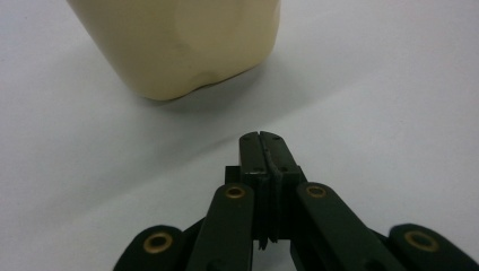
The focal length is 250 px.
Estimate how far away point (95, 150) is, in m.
0.116
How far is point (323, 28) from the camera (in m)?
0.156
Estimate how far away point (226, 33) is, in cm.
9.5
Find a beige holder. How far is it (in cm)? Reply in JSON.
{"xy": [176, 44], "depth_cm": 9.1}
